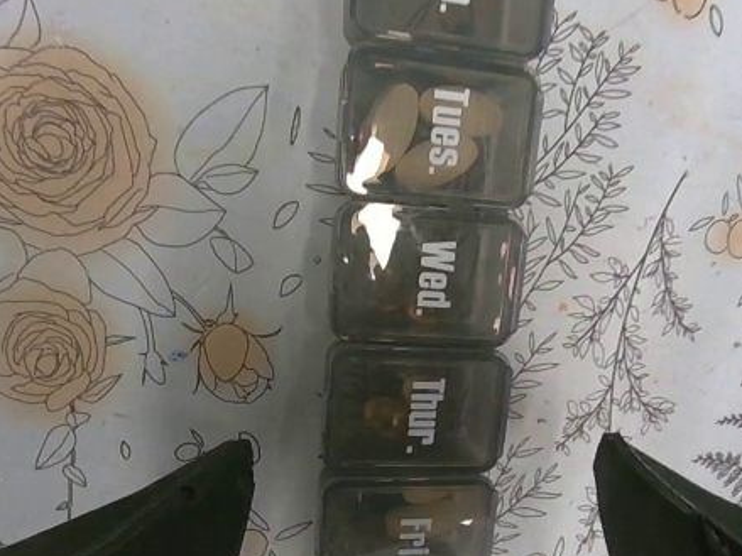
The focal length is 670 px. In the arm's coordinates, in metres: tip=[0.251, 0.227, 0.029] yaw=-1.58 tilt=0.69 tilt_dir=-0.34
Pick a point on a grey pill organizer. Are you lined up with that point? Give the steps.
Grey pill organizer: at (438, 95)
Where the gripper would land if lowered straight down: (423, 454)
Offset right in the image ≈ 0.001 m
Offset up in the image ≈ 0.074 m
Image right, in the arm's axes = (cos(yaw), sin(yaw)) = (cos(-1.58), sin(-1.58)) = (-0.009, -1.000)
Image up, in the arm's axes = (-sin(yaw), cos(yaw)) = (1.000, -0.009)
Move = offset right × image right + offset up × image up = 0.001 × (-0.009, -1.000) + 0.074 × (1.000, -0.009) = (0.074, -0.002) m
New position = tip + move = (0.251, 0.227) + (0.074, -0.002) = (0.325, 0.225) m
Length of the move = √(0.074² + (-0.002)²) = 0.074 m
Lined up (within 0.02 m)? 0.074 ≥ 0.02, so no
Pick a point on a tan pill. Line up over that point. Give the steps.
Tan pill: at (416, 171)
Where the gripper would land if lowered straight down: (423, 454)
Offset right in the image ≈ -0.004 m
Offset up in the image ≈ 0.060 m
Image right, in the arm's axes = (cos(yaw), sin(yaw)) = (cos(-1.58), sin(-1.58)) = (-0.009, -1.000)
Image up, in the arm's axes = (-sin(yaw), cos(yaw)) = (1.000, -0.009)
Move = offset right × image right + offset up × image up = -0.004 × (-0.009, -1.000) + 0.060 × (1.000, -0.009) = (0.060, 0.003) m
New position = tip + move = (0.251, 0.227) + (0.060, 0.003) = (0.311, 0.230) m
Length of the move = √(0.060² + 0.003²) = 0.060 m
Lined up already (within 0.02 m)? 0.060 ≥ 0.02, so no
